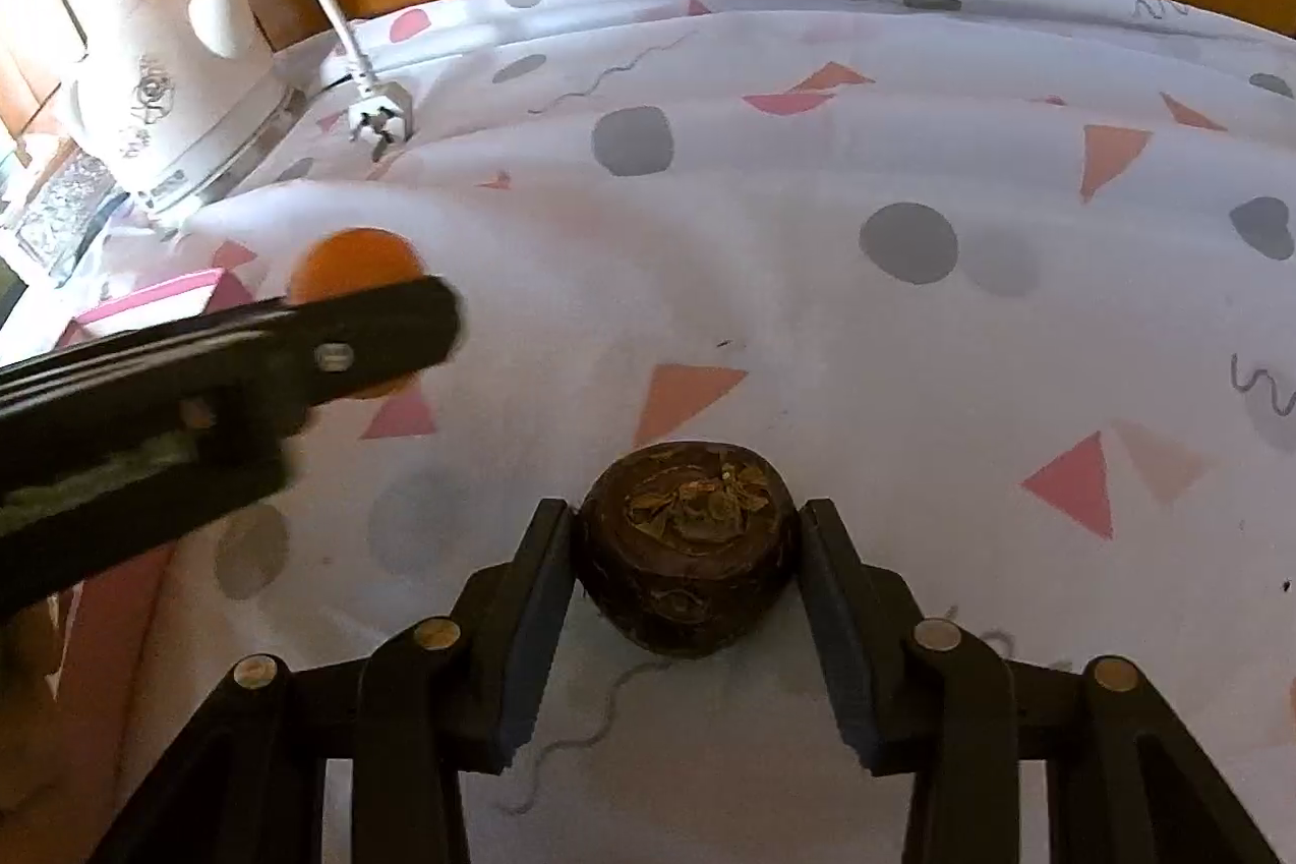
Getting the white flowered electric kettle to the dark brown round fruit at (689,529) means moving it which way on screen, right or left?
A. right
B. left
A
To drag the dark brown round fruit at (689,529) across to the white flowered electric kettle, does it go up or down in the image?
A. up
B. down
A
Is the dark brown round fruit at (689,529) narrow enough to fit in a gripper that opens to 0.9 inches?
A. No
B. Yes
A
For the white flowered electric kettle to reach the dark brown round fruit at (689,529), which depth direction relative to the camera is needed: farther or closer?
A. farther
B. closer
B
